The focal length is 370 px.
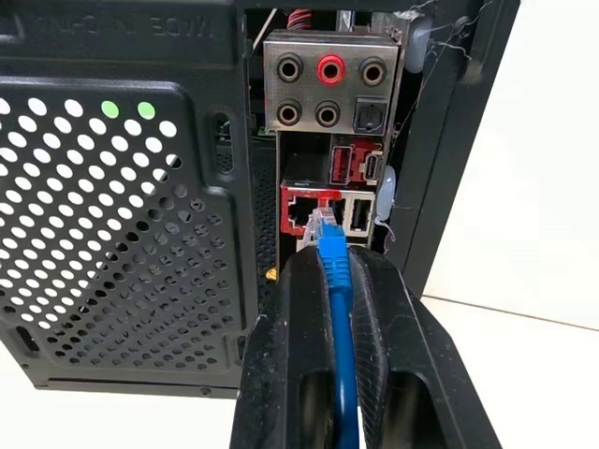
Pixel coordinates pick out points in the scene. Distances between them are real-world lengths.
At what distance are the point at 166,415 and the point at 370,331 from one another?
0.17 m

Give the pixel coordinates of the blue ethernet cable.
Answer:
(335,281)

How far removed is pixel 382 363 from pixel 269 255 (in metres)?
0.09

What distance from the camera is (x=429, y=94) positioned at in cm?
10.8

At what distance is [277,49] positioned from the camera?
10.2cm

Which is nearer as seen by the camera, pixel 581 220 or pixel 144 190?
pixel 144 190

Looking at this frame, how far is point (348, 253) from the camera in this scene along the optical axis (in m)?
0.09

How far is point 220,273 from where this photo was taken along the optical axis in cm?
15.1

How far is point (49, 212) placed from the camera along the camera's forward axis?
0.13 m

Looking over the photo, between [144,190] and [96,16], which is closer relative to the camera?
[96,16]

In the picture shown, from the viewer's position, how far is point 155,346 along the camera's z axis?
0.18 meters

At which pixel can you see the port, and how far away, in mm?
(301, 212), 136 mm

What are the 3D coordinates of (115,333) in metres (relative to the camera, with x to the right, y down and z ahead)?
(-0.085, 0.051, 0.174)

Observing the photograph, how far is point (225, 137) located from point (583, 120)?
0.19 meters

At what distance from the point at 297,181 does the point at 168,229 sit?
52 millimetres

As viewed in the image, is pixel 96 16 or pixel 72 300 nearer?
pixel 96 16

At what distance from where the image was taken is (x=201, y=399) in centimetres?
20.3

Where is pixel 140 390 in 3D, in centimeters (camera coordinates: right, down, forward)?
(-8.4, 9.1, 20.1)

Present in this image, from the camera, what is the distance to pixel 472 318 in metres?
0.25
